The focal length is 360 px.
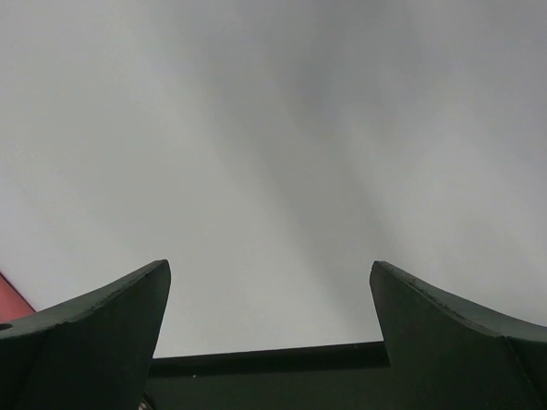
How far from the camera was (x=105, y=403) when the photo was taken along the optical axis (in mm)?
88

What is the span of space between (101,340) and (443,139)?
210 millimetres

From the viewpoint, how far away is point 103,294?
9.7cm

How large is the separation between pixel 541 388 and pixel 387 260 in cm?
22.6

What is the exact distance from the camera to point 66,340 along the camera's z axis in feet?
0.238

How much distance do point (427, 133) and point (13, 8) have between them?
12.83 inches

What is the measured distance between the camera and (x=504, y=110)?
0.656 feet

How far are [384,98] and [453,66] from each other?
0.039 meters

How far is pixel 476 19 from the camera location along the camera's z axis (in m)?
0.184

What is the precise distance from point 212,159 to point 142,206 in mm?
100

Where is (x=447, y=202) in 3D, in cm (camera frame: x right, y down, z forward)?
(11.5, -0.2, 23.8)

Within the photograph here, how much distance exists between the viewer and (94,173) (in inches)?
13.57

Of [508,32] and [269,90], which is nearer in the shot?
[508,32]

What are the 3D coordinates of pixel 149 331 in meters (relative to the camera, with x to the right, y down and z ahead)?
(-0.040, 0.040, 0.115)

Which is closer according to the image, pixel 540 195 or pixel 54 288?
pixel 540 195

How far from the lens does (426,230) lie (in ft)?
0.830

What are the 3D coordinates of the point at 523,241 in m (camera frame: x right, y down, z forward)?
(0.162, 0.024, 0.233)

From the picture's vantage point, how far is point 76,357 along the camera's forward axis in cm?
7.5

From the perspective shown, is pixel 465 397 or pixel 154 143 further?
pixel 154 143

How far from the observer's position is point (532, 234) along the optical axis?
228mm

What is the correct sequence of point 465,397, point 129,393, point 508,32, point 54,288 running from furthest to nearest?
point 54,288 > point 508,32 > point 129,393 > point 465,397

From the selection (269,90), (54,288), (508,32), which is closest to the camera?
(508,32)

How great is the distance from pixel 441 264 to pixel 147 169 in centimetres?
25.2
